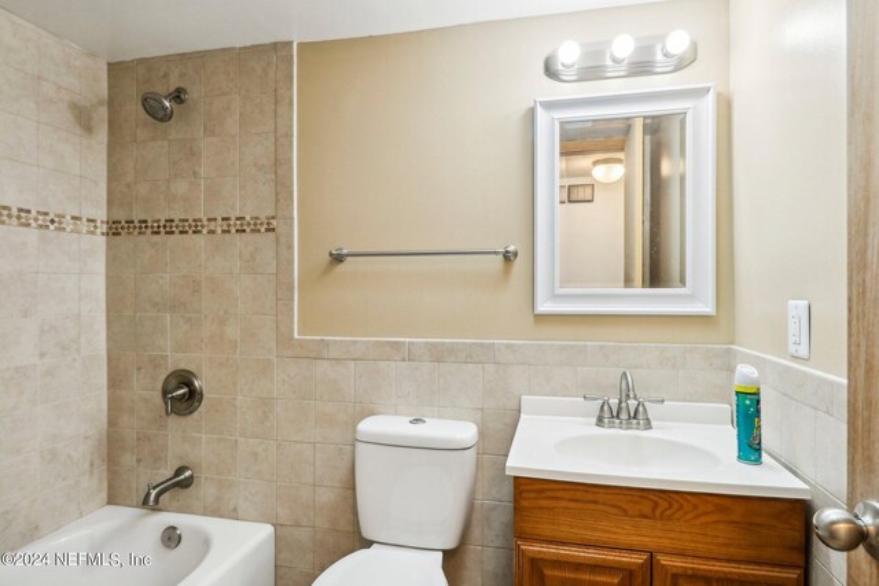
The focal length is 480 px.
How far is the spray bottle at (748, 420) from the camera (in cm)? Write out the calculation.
Edge pixels: (747, 364), (750, 464)
Real span ≈ 24.9 cm
Apparent span = √((750 − 747)² + (464 − 364)²) = 100 px
Distance from the camera = focal length × real span ÷ apparent span = 480 × 24.9 ÷ 100 = 119.5 cm
